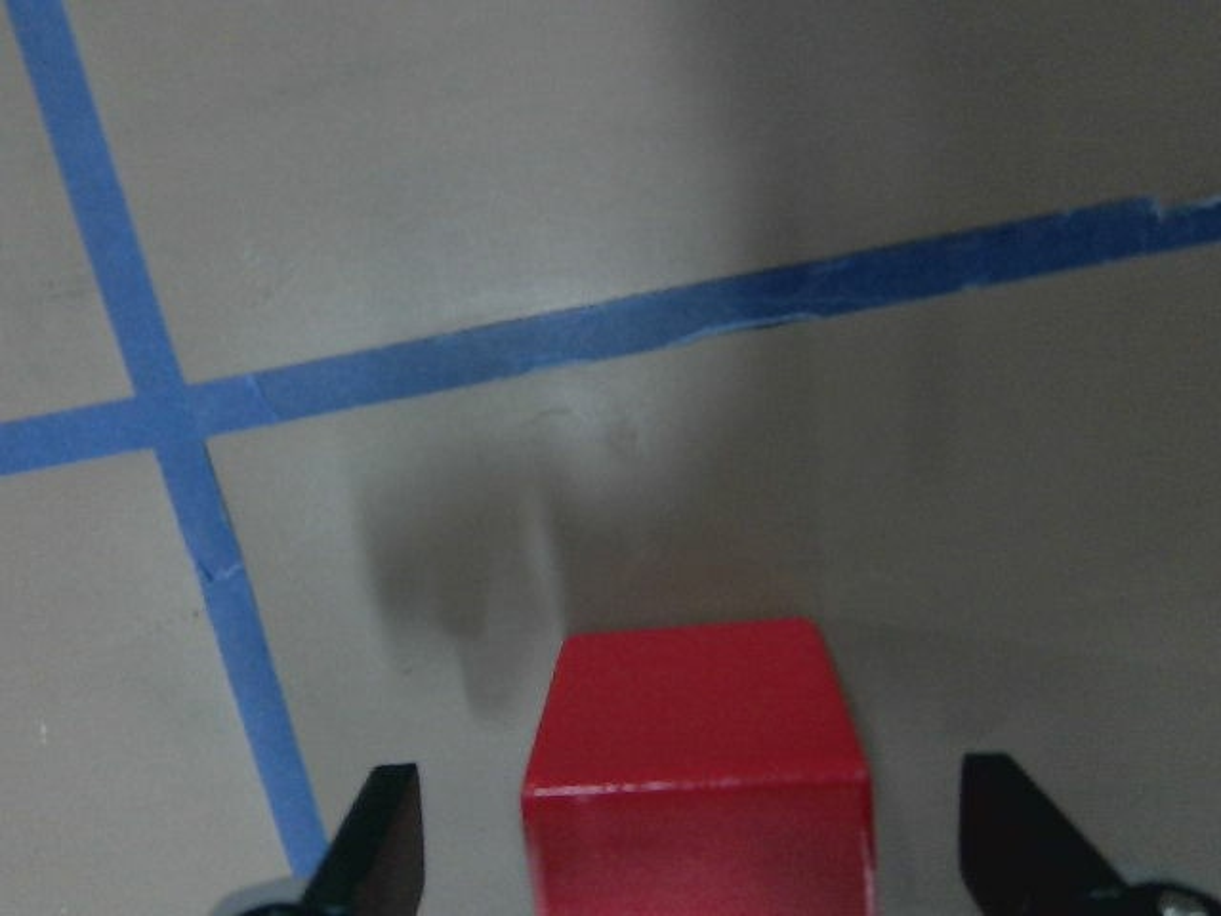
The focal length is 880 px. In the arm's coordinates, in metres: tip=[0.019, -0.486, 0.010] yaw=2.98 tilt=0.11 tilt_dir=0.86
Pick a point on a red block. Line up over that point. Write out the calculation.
Red block: pixel (697, 777)
Spot straight below the gripper: (684, 778)
Error right in the picture ≈ 0.002 m
Error up in the picture ≈ 0.020 m
Picture right, in the arm's axes = (cos(yaw), sin(yaw)) = (cos(2.98), sin(2.98)) = (-0.987, 0.161)
Picture up, in the arm's axes = (-sin(yaw), cos(yaw)) = (-0.161, -0.987)
Move = error right × picture right + error up × picture up = 0.002 × (-0.987, 0.161) + 0.020 × (-0.161, -0.987) = (-0.005, -0.019) m
Target = tip + move = (0.019, -0.486) + (-0.005, -0.019) = (0.014, -0.505) m
Length of the move = √((-0.005)² + (-0.019)²) = 0.01965 m
Lined up before moving (within 0.02 m)? 0.01965 < 0.02, so yes
